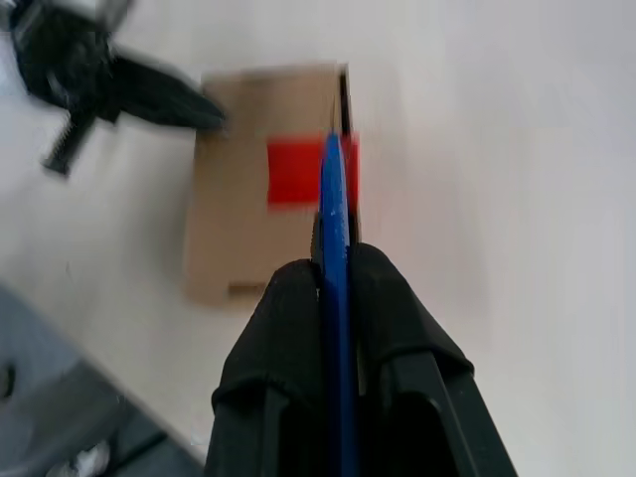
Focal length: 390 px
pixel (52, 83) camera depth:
189 millimetres
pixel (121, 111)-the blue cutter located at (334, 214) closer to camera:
the blue cutter located at (334, 214)
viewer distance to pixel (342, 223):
89 millimetres
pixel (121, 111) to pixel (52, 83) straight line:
34 millimetres
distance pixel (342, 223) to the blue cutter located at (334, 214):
3 millimetres
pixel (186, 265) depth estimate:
210 millimetres
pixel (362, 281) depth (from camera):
74 millimetres
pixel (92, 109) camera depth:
210 millimetres
